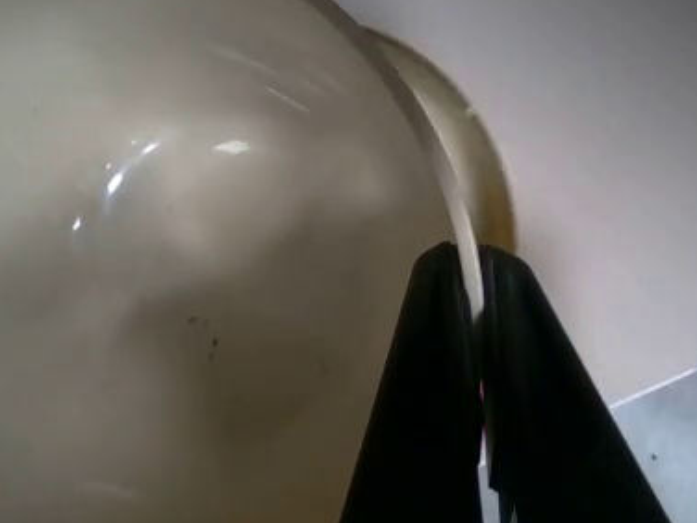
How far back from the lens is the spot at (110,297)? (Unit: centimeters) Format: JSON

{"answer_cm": 19.6}

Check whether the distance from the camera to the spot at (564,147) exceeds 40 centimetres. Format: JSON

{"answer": false}

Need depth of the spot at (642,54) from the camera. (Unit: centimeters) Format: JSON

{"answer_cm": 17.4}

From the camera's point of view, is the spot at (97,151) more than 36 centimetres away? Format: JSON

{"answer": false}

